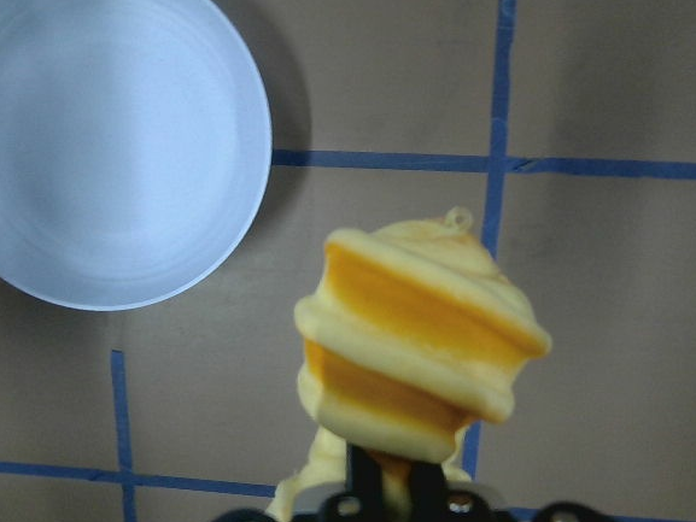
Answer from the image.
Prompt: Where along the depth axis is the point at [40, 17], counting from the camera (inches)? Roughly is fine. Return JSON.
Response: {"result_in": 13}

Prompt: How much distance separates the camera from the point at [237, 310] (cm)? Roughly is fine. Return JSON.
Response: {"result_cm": 37}

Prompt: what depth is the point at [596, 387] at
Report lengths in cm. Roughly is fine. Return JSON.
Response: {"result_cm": 36}

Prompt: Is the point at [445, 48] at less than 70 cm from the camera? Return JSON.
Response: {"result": true}

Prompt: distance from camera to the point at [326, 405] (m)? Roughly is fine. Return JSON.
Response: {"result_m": 0.14}

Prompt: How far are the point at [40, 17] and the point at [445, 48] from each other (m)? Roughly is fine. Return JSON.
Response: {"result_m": 0.24}

